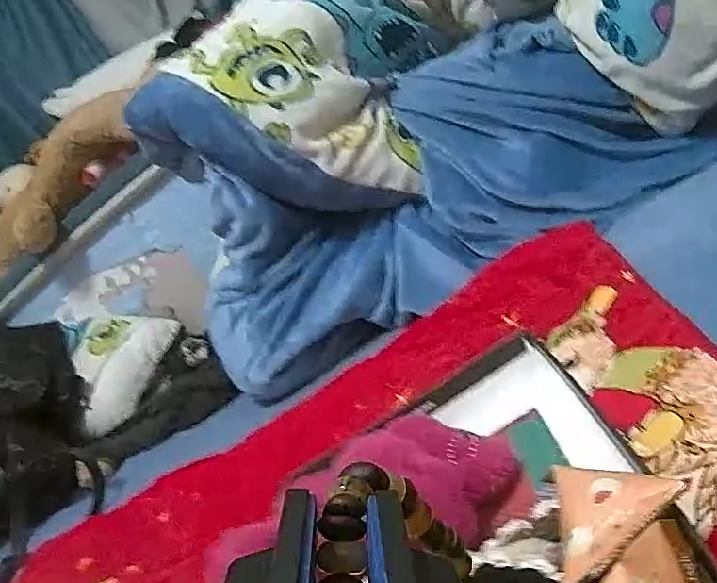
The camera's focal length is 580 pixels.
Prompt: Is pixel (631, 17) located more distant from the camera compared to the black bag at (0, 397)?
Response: no

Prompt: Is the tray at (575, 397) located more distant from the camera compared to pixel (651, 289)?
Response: no

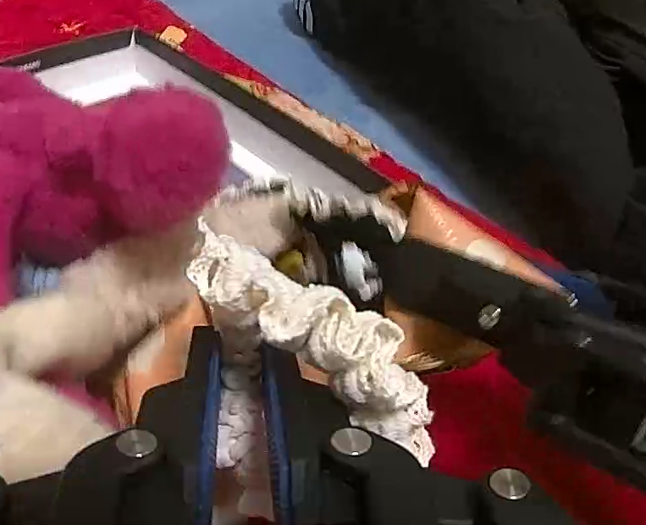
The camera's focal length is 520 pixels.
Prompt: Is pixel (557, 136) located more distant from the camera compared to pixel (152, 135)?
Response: yes

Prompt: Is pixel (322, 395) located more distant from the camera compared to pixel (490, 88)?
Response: no

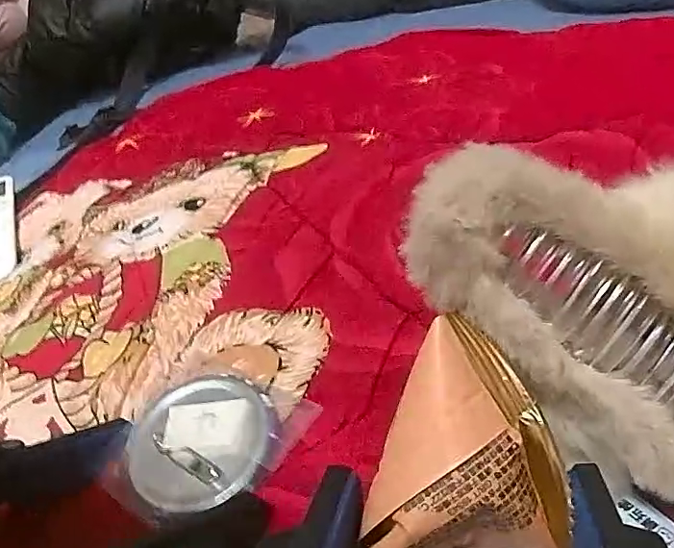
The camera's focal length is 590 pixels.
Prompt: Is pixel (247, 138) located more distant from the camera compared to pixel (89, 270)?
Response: yes

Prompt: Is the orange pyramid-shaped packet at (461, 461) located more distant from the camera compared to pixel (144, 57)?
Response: no

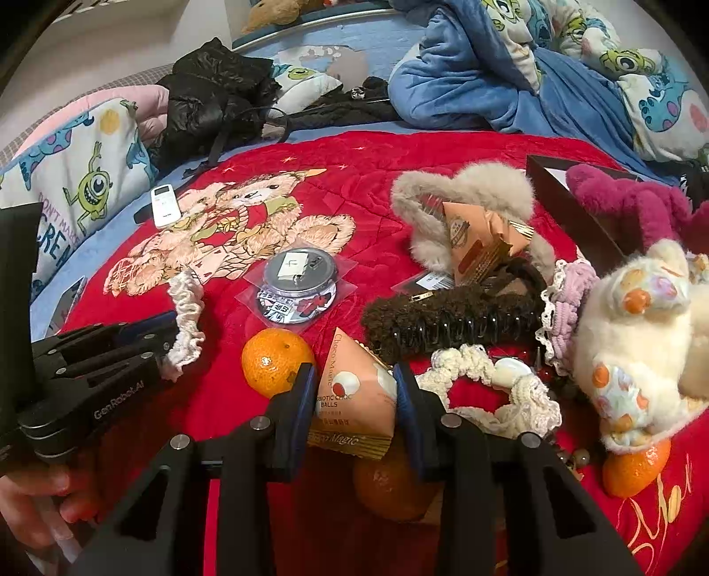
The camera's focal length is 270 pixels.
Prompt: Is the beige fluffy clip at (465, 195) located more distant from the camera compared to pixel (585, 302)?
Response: yes

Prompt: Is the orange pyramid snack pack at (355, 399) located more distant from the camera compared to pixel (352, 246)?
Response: no

